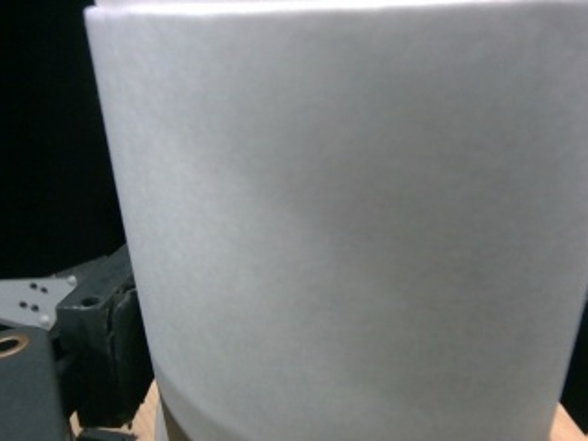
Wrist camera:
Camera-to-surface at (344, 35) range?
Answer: 3.6 centimeters
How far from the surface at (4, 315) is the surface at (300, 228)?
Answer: 27.4 centimeters
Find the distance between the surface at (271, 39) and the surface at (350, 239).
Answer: 2.2 centimeters
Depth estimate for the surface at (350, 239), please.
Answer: 4.4 centimeters
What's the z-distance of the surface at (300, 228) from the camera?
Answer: 4.4 centimeters
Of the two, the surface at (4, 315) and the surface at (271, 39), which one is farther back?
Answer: the surface at (4, 315)
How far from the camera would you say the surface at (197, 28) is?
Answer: 3.9 centimeters
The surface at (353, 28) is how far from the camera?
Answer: 3.6 centimeters
